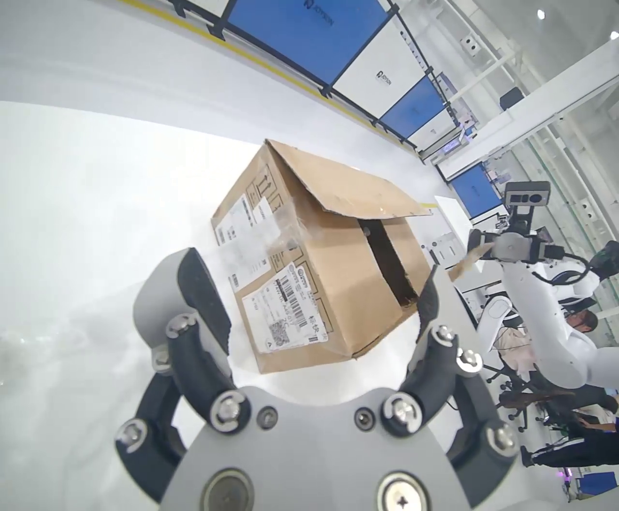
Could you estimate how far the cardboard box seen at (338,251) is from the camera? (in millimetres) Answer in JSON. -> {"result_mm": 245}
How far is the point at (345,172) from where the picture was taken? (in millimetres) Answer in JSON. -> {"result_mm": 322}
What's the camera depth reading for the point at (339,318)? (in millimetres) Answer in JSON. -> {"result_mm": 209}
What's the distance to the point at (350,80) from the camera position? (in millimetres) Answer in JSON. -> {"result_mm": 2815}
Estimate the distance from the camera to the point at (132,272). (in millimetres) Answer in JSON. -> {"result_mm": 258}
